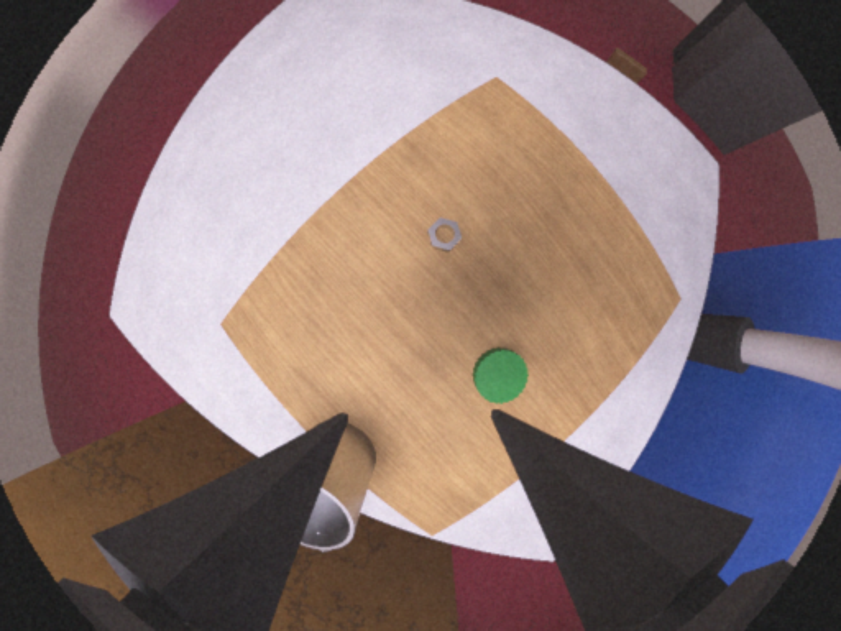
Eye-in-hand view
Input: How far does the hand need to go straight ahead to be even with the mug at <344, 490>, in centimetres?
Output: approximately 4.0 centimetres
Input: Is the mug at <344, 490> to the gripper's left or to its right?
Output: left
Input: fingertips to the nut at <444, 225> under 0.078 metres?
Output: nope
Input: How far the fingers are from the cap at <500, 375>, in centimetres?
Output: approximately 12.8 centimetres
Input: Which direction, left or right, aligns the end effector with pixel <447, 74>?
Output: right
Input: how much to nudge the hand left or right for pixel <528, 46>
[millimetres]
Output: 143 millimetres to the right
